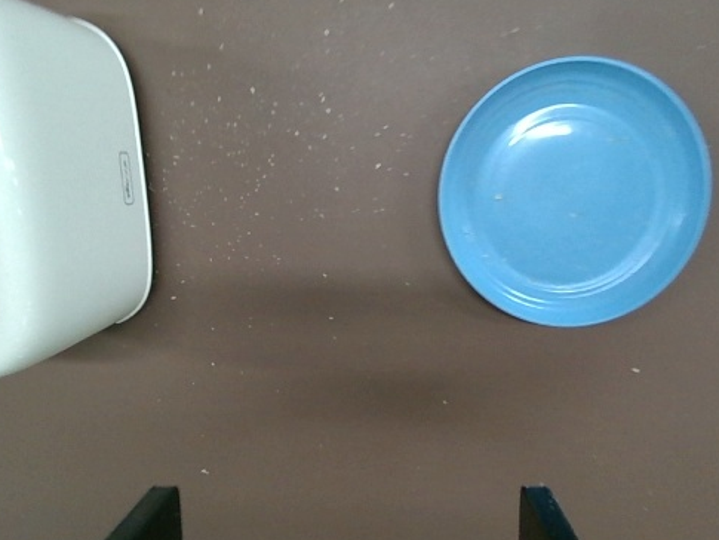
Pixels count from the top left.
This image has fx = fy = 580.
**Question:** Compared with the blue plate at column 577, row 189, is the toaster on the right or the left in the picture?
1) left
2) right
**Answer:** 1)

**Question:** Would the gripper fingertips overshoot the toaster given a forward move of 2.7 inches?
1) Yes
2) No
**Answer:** 2)

